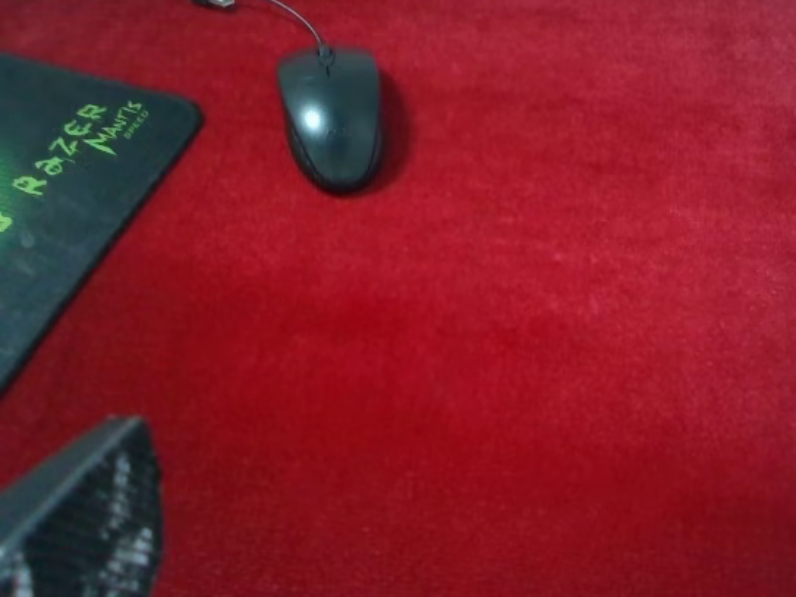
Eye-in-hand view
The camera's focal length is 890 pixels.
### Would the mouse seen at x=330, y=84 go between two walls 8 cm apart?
yes

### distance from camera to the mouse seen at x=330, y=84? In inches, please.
Somewhere near 19.1 in.

